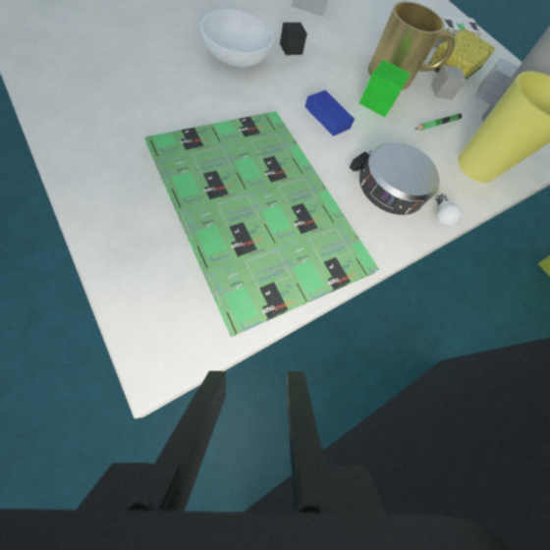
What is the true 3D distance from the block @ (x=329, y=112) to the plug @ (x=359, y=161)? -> 0.080 m
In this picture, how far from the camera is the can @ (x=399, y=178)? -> 0.319 m
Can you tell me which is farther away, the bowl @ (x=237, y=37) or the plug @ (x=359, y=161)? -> the bowl
